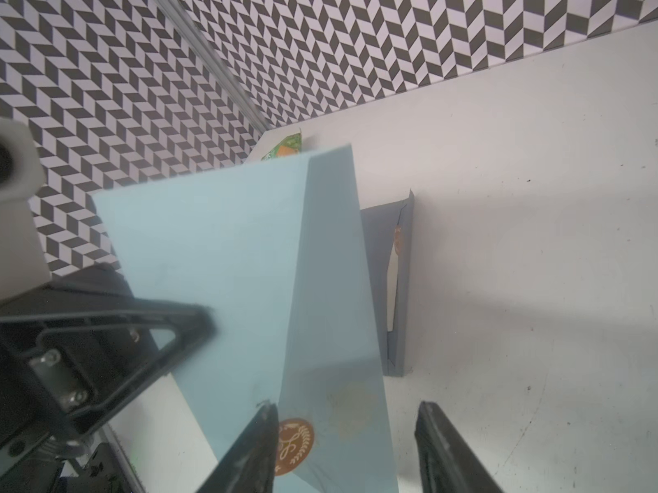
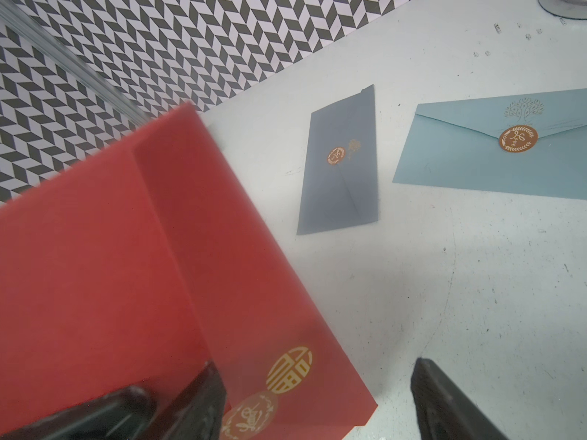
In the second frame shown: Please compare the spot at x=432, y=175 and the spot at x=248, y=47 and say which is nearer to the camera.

the spot at x=432, y=175

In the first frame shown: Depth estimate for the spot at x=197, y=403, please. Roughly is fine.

148 millimeters

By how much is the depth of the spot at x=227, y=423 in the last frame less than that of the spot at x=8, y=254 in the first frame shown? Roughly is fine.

36 millimeters

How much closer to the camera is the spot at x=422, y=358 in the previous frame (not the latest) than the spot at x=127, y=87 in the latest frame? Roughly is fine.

421 millimeters

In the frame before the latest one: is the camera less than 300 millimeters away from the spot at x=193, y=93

no

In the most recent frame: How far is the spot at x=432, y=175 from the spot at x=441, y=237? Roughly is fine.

68 millimeters

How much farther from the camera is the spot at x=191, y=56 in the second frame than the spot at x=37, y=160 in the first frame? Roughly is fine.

439 millimeters

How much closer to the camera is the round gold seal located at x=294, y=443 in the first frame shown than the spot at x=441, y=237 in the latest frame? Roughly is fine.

110 millimeters

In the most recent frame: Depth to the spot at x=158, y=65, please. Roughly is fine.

610 millimeters

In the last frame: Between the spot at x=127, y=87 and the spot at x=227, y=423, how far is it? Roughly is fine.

813 millimeters

